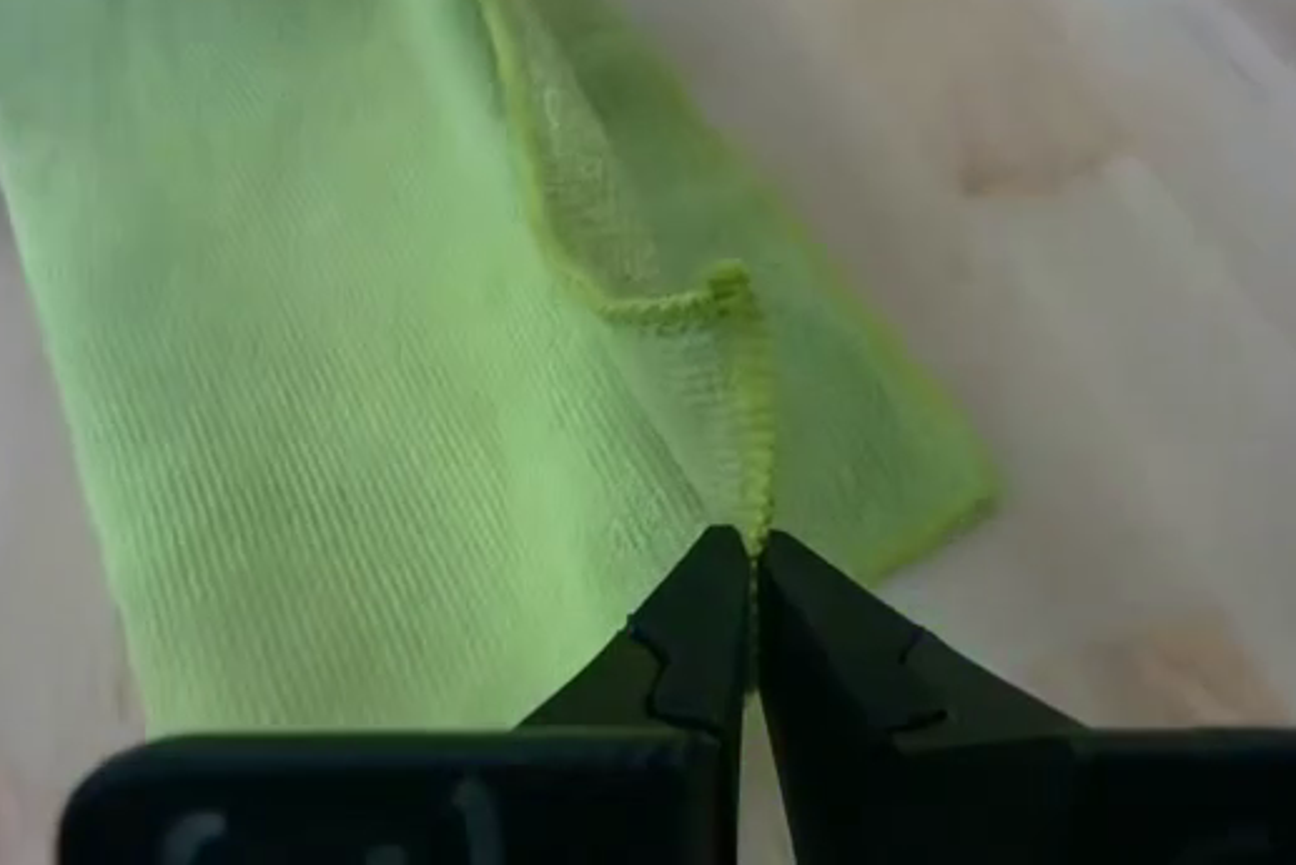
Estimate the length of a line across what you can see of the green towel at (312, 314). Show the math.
Actual size ≈ 15.4 cm
Edge pixels: (62, 389), (758, 183)
Size in pixels = √((758 − 62)² + (389 − 183)²) = 726 px
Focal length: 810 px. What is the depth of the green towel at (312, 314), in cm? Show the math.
Depth = focal length × actual size / size in pixels = 810 × 15.4 / 726 = 17.2 cm
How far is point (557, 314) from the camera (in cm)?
16.1
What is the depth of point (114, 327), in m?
0.17
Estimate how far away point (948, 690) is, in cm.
6.4
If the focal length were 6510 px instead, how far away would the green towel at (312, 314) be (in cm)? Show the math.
Depth = focal length × actual size / size in pixels = 6510 × 15.4 / 726 = 138.1 cm
